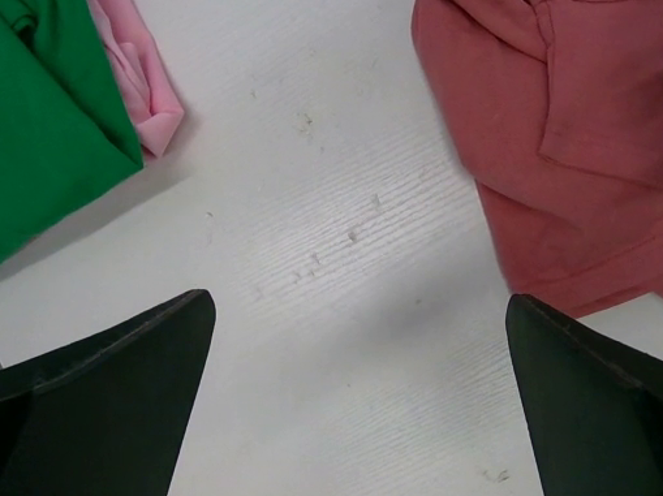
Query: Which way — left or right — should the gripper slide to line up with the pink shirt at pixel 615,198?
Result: right
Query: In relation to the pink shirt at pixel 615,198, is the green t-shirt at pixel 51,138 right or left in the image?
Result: left
